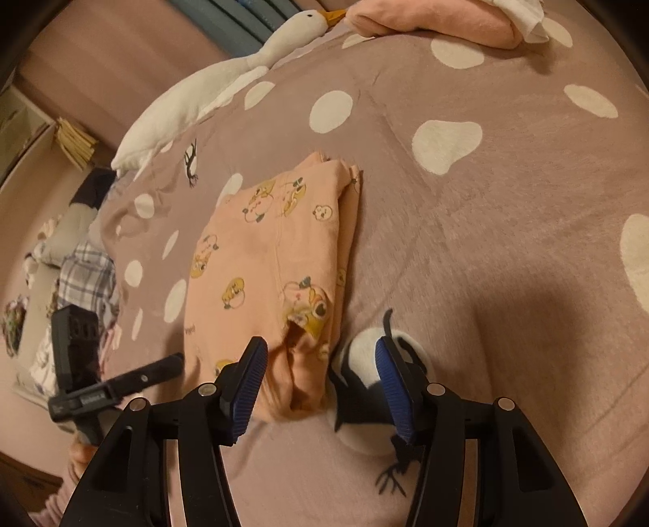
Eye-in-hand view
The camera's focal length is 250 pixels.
Measured from the camera, the surface at (347, 425) is twelve centimetres away.
The camera is separated from the surface at (454, 247) by thirteen centimetres.
Between the surface at (156, 173) and the surface at (278, 161), the one that comes first in depth is the surface at (278, 161).
